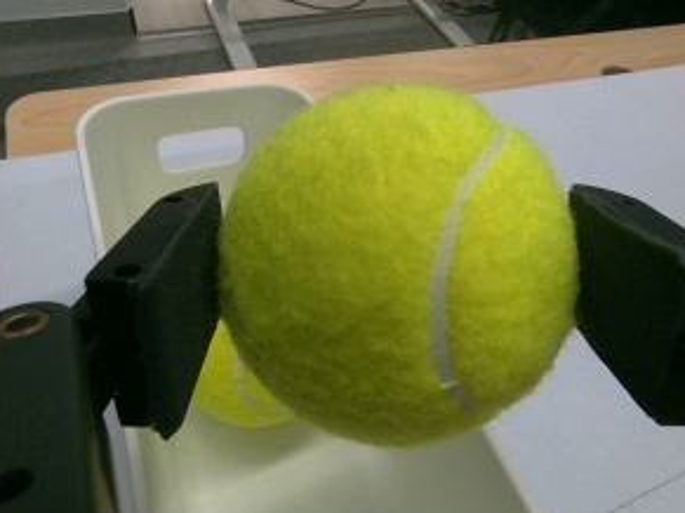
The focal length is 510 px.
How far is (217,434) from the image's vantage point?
0.754 ft

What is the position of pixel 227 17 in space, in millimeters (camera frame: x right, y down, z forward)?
(-384, -799, 1727)

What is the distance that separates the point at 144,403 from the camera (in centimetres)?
8.1

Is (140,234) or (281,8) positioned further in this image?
(281,8)

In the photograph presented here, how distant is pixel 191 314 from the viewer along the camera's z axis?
90 millimetres

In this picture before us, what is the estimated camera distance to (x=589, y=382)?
0.264m

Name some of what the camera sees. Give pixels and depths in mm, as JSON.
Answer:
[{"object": "slot handle", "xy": [201, 149], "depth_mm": 342}, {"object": "yellow-green tennis ball", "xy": [396, 257], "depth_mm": 80}]

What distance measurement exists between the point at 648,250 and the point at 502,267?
0.025 metres

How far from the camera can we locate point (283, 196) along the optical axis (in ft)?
0.287

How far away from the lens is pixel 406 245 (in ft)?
0.261

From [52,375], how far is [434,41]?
204.5 centimetres

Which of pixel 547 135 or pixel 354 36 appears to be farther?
pixel 354 36

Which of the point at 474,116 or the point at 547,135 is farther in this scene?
the point at 547,135

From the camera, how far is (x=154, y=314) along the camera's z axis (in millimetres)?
77

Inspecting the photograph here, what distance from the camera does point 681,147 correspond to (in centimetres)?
40.8

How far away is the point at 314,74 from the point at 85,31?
1.531m

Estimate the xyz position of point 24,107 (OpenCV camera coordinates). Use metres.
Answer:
(-0.240, -0.113, 0.394)

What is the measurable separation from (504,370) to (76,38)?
1.889 m
